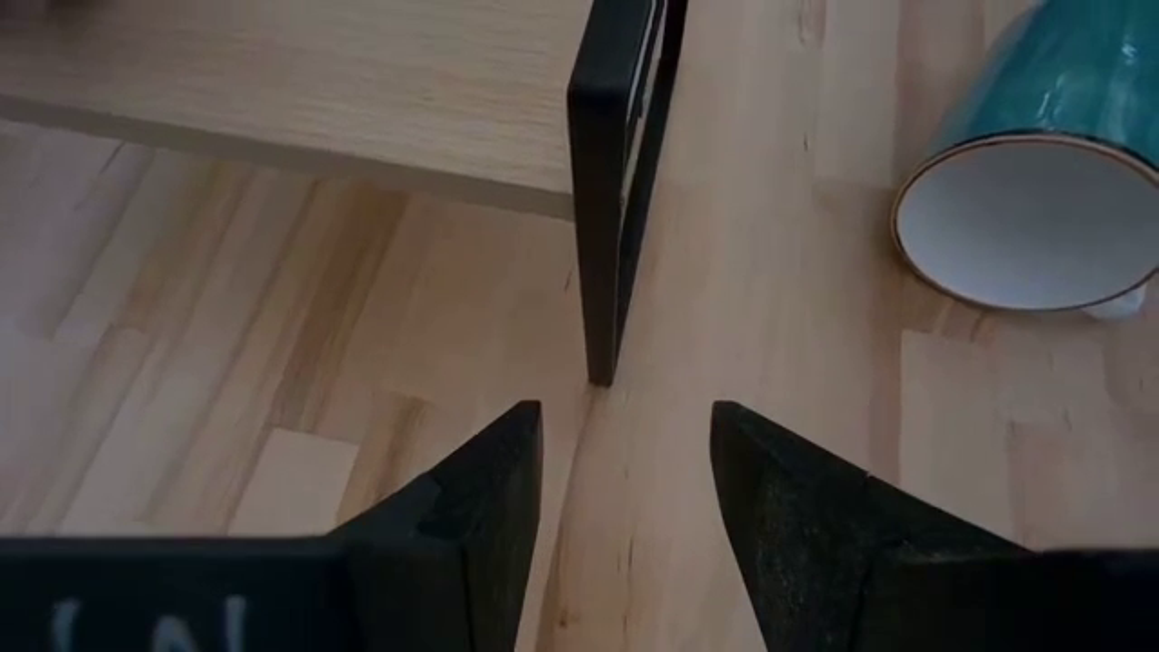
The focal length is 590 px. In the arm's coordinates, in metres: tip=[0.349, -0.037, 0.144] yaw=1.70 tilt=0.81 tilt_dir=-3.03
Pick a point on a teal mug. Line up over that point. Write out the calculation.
Teal mug: at (1027, 200)
Going straight down, the gripper lands at: (607, 537)
Gap right in the picture ≈ 0.167 m
Gap up in the picture ≈ 0.116 m
Picture right, in the arm's axes = (cos(yaw), sin(yaw)) = (cos(1.70), sin(1.70)) = (-0.129, 0.992)
Picture up, in the arm's axes = (-sin(yaw), cos(yaw)) = (-0.992, -0.129)
Move = gap right × picture right + gap up × picture up = 0.167 × (-0.129, 0.992) + 0.116 × (-0.992, -0.129) = (-0.137, 0.151) m
New position = tip + move = (0.349, -0.037) + (-0.137, 0.151) = (0.212, 0.114) m
Distance to move = √((-0.137)² + 0.151²) = 0.204 m
Lined up to begin with (within 0.02 m)? 0.204 ≥ 0.02, so no
